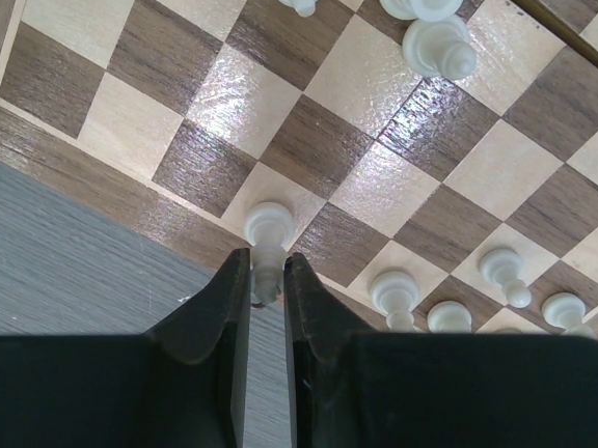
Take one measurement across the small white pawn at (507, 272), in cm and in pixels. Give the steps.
Actual size ~ 2.2 cm
Edge pixels: (487, 253), (531, 296)
Size in pixels = sqrt((531 - 487)**2 + (296 - 253)**2) = 62 px
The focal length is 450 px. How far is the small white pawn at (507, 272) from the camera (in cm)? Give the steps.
Depth = focal length * actual size / size in pixels = 450 * 2.2 / 62 = 16.0 cm
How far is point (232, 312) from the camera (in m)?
0.090
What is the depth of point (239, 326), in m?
0.089
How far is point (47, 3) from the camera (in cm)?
14.3
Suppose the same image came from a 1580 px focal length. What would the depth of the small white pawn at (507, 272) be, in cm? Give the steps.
Depth = focal length * actual size / size in pixels = 1580 * 2.2 / 62 = 56.1 cm
